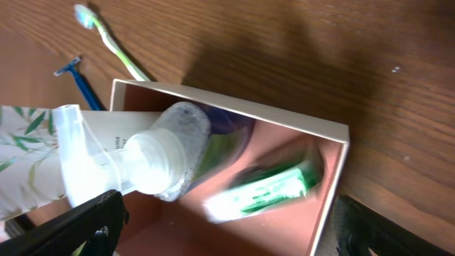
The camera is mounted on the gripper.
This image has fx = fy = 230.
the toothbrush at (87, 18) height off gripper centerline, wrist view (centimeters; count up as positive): 7.6
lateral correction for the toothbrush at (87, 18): left
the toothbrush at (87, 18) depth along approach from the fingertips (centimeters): 29.1
